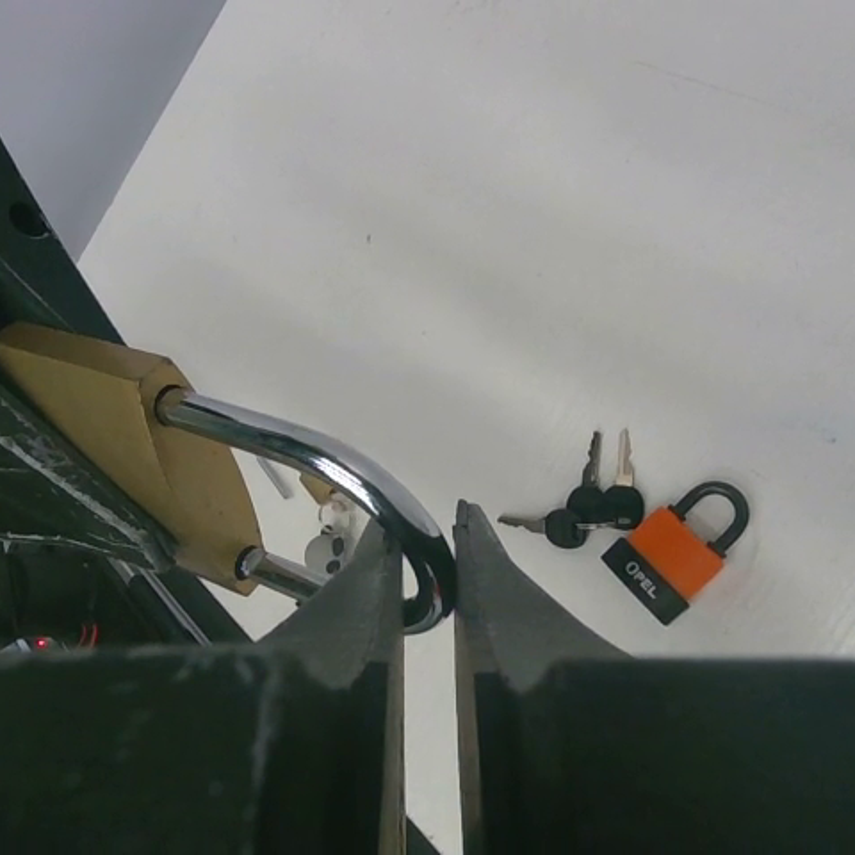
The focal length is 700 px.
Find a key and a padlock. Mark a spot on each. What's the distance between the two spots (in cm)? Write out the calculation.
Key: at (624, 506), depth ≈ 36.5 cm
Padlock: at (663, 561), depth ≈ 33.8 cm
Gap in the image plane ≈ 2.7 cm
Depth gap = 36.5 - 33.8 = 2.7 cm
Straight-line distance = √(gap in the image plane² + depth gap²) = √(2.7² + 2.7²) = 3.8 cm
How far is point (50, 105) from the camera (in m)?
0.631
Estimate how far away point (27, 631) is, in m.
0.478
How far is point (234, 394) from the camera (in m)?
0.520
